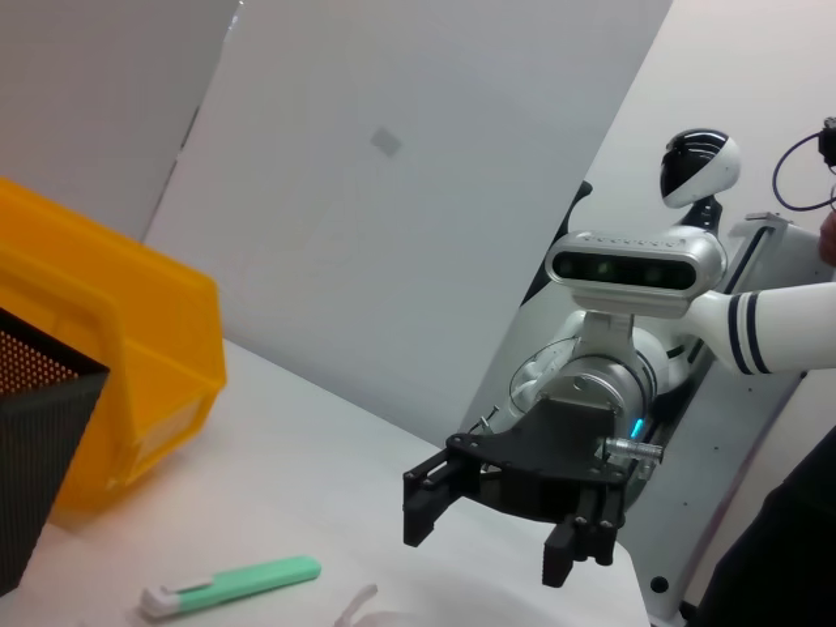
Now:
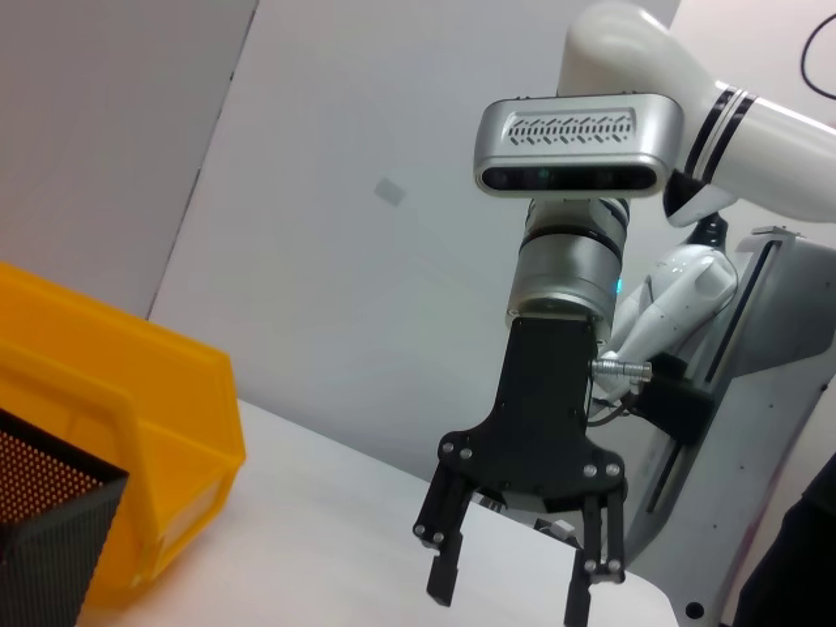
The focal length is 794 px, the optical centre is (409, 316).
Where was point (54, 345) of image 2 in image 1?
[42, 259]
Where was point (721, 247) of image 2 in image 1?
[714, 230]
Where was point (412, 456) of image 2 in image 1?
[391, 405]
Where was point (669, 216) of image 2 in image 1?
[665, 196]
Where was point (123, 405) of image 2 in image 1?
[107, 310]
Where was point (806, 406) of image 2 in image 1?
[785, 393]
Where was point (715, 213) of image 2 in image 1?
[711, 196]
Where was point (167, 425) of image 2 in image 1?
[150, 345]
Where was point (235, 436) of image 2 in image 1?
[217, 361]
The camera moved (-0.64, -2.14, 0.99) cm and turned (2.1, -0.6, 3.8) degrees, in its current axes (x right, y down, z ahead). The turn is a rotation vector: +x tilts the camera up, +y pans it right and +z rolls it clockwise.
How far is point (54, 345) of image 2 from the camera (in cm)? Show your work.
Match in image 1: (42, 259)
Lens distortion: small
With the camera's turn undone = (42, 259) rotated by (-2.1, 0.6, -3.8) degrees = (51, 312)
Disparity in y = 312 − 345 = -33 px
Pixels from centre = 312 − 316 = -4 px
Depth = (focal length × move down − pixels from centre × move ahead) / disparity = (794 × (-2.14) − (-4) × 0.99) / (-33) = (-1699.16 − (-3.96)) / (-33) = -1695.2 / (-33) = 51.4 cm
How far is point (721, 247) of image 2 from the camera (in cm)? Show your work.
Match in image 1: (714, 230)
Lens distortion: small
With the camera's turn undone = (714, 230) rotated by (-2.1, 0.6, -3.8) degrees = (717, 239)
Disparity in y = 239 − 247 = -8 px, too small to triangulate
Depth ≈ 204.0 cm
